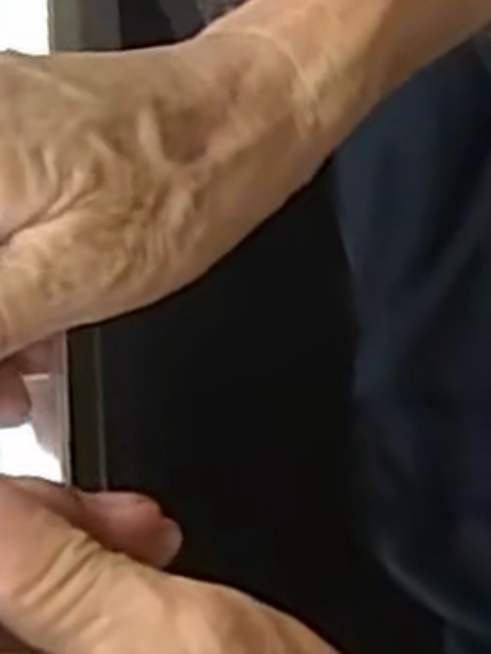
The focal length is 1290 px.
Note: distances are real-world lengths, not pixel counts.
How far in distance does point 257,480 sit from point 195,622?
0.264 m

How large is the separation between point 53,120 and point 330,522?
277 mm

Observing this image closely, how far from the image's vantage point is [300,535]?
0.506 m

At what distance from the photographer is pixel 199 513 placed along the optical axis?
1.648 feet

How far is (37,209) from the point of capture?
27.0cm

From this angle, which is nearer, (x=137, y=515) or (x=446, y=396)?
(x=137, y=515)

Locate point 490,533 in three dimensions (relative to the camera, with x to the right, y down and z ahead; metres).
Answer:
(0.082, 0.069, 0.433)

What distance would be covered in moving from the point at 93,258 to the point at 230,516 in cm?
24.8

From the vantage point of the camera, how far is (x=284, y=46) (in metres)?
0.306

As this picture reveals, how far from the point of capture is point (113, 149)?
0.272 m

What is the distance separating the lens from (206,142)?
285 millimetres

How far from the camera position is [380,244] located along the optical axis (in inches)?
17.01

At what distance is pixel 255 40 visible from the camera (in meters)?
0.308

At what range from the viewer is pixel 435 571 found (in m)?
0.428

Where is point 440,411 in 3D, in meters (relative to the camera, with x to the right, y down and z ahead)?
(0.066, 0.028, 0.433)

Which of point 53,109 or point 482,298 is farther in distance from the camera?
point 482,298

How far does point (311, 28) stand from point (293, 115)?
0.025m

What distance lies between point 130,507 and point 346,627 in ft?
0.796

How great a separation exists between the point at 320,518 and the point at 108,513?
23.8 centimetres

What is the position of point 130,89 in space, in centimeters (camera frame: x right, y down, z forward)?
(-2.5, -5.2, 27.9)
